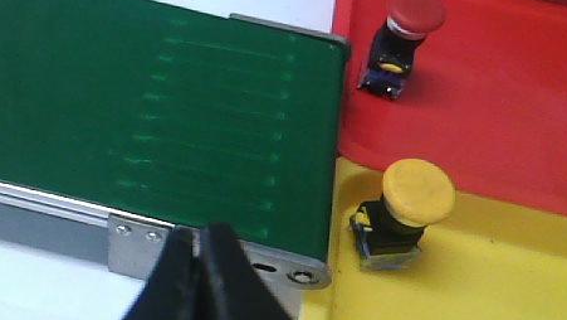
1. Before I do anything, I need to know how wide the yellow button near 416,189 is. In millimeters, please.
36mm.
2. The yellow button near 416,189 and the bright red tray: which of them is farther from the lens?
The bright red tray.
